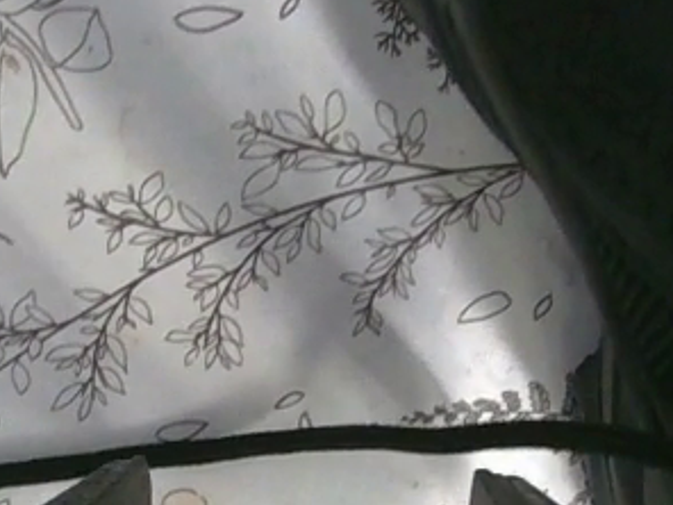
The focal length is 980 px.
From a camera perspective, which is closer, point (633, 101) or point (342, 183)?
point (633, 101)

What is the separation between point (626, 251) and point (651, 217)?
1.0cm

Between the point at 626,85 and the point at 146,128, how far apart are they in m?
0.08

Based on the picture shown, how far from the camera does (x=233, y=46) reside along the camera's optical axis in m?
0.14

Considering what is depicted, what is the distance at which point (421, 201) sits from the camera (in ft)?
0.48

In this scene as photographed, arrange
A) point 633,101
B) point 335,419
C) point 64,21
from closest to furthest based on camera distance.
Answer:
point 633,101
point 64,21
point 335,419

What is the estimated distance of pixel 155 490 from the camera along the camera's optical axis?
0.16 m

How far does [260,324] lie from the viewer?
15.0 cm

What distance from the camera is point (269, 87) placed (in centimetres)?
14.0

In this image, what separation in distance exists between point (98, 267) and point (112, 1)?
0.122 feet

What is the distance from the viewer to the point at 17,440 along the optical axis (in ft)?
0.50

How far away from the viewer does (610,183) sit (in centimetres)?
8.4

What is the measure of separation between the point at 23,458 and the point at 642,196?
10.9cm

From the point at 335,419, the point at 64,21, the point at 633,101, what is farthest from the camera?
the point at 335,419

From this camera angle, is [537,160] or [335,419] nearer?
[537,160]

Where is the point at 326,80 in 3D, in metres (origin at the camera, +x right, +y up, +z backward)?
(-0.002, 0.024, -0.141)

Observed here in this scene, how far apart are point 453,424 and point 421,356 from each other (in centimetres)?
1.4

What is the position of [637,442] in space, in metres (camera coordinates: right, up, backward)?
(0.036, -0.023, -0.115)

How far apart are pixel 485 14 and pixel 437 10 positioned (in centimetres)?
1.5

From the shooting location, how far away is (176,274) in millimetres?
146

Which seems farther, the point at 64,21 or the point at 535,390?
the point at 535,390

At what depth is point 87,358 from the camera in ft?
0.49

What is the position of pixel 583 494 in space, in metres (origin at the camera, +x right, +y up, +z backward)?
(0.042, -0.042, -0.165)
